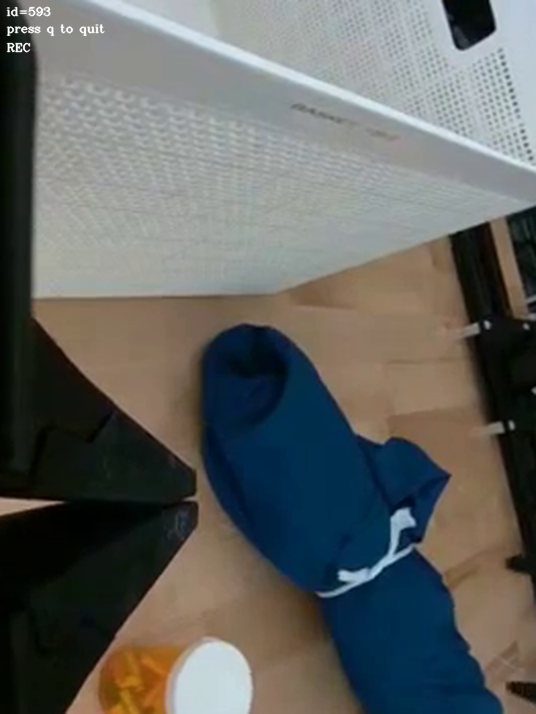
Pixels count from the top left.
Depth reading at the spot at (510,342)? 0.714 m
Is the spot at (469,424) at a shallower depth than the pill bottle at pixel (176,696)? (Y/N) N
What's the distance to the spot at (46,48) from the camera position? 0.133 m
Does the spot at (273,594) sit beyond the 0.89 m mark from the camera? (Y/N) N
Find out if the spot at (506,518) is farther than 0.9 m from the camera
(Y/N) N
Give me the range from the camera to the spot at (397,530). 0.403 m
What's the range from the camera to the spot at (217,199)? 0.248 m
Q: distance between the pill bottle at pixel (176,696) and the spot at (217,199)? 0.204 m
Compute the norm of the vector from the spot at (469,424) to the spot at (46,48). 0.606 m
